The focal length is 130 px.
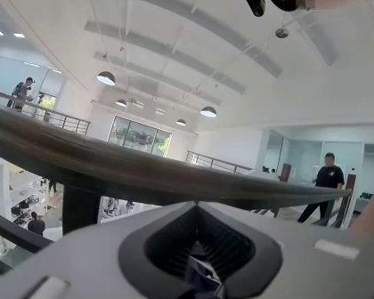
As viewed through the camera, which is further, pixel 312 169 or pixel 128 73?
pixel 128 73

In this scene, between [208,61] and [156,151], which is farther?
[156,151]

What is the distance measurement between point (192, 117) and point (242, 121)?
11.311 feet

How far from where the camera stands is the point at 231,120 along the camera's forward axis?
180.22 inches

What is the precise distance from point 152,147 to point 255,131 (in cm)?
489.7

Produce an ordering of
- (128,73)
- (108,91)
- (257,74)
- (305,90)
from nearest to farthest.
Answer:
(305,90), (257,74), (128,73), (108,91)

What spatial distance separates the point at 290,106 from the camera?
252.9 cm

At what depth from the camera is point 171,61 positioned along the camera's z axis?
3.683m

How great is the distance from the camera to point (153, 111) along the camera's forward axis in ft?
21.186

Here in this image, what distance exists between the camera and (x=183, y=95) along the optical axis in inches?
213.74

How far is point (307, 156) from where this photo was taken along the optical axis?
3.490 m

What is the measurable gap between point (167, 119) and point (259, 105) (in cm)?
451.9

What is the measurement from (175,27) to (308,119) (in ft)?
11.823

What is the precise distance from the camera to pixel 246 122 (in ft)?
12.708

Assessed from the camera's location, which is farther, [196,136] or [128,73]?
[196,136]

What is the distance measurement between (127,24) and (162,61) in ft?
4.964

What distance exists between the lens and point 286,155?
159.57 inches

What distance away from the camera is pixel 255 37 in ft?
6.824

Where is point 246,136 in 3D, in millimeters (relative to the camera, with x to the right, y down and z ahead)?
(1852, -392, 3943)

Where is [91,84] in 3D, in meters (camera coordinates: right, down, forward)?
(-4.111, -2.684, 4.703)

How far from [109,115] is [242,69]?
6283 mm

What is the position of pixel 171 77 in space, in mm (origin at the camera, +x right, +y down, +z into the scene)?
(-607, -2670, 4543)

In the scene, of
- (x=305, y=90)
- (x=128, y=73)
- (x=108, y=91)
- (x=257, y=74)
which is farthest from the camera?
(x=108, y=91)
